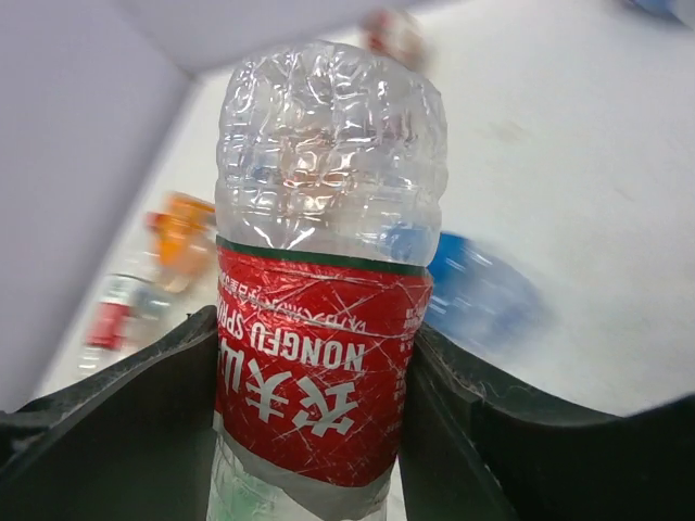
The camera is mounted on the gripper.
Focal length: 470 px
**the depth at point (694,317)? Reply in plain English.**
From the viewpoint of this photo, point (694,317) is 28.6 centimetres away.

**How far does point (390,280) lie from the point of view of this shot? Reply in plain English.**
The z-distance from the camera to point (390,280) is 9.6 centimetres.

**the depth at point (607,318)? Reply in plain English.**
The estimated depth of point (607,318) from the camera is 31.1 centimetres.

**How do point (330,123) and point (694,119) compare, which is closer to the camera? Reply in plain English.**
In the comparison between point (330,123) and point (694,119), the closer to the camera is point (330,123).

